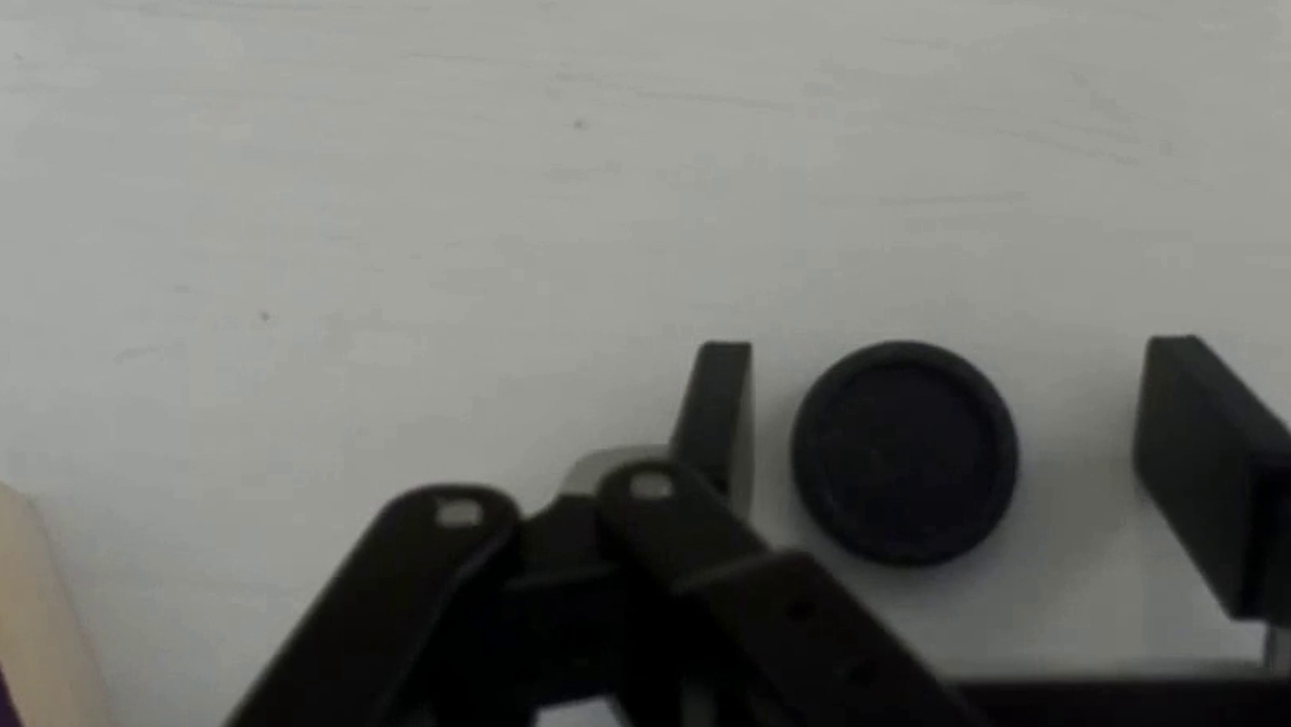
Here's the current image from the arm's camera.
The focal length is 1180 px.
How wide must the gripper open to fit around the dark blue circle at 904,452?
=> around 1.2 inches
